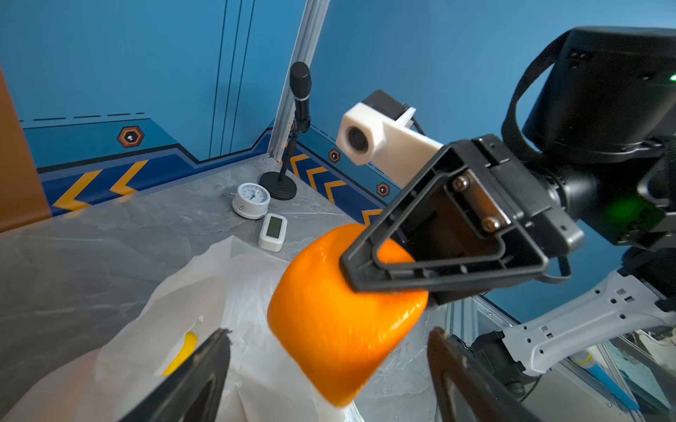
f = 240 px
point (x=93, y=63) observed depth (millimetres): 364
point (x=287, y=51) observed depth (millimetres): 689
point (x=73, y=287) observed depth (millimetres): 348
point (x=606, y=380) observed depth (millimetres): 651
